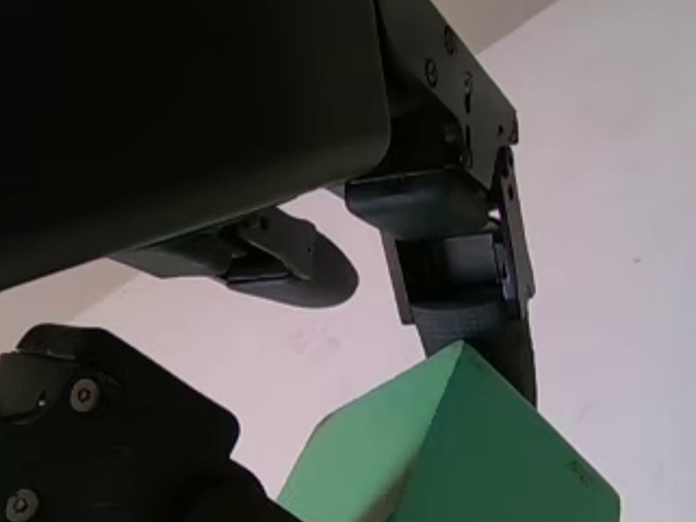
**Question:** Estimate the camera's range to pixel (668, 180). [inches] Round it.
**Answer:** 17

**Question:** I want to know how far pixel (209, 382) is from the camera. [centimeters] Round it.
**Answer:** 45

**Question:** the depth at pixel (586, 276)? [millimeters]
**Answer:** 408

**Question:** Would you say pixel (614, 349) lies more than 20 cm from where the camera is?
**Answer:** Yes.

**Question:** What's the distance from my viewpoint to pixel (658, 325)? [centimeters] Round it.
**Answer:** 37

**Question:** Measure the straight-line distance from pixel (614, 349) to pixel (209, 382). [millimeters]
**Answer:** 209

